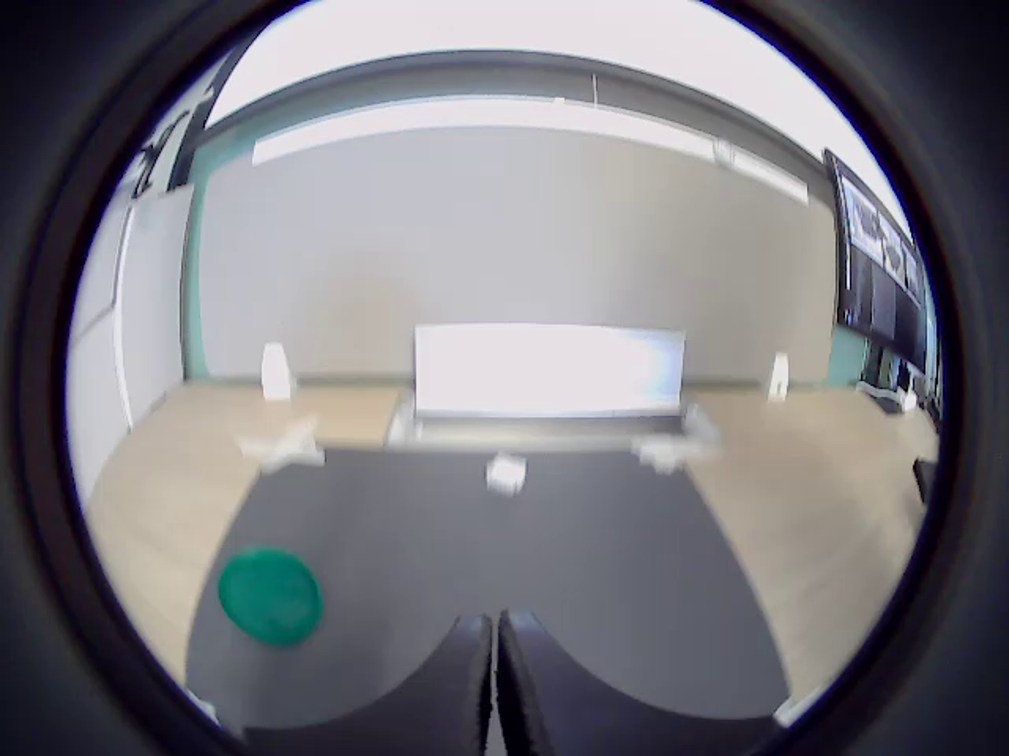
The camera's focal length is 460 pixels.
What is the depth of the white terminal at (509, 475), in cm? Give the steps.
Physical size ≈ 3.2 cm
Edge pixels: (485, 470), (524, 479)
Size in pixels = √((524 - 485)² + (479 - 470)²) = 40 px
Distance from the camera = focal length × physical size / size in pixels = 460 × 3.2 / 40 = 36.8 cm
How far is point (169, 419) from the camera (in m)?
0.418
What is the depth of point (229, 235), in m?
0.423
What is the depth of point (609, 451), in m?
0.404
